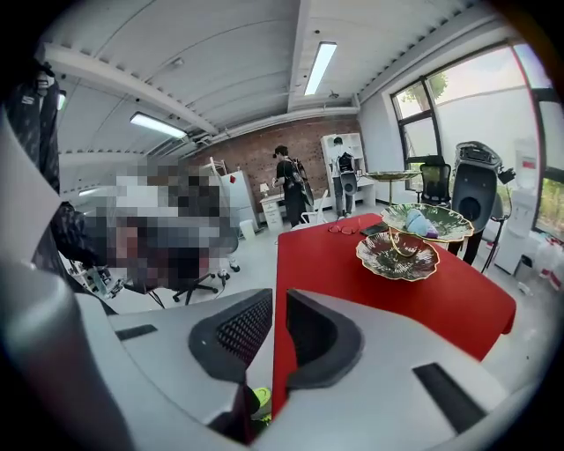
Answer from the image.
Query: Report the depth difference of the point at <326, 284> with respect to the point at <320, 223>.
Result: -1.16 metres
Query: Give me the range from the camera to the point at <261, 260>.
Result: 2.08 metres
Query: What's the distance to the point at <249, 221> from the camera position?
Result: 2.96 metres
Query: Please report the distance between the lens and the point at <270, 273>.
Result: 1.72 metres
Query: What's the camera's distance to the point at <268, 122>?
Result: 2.74 metres
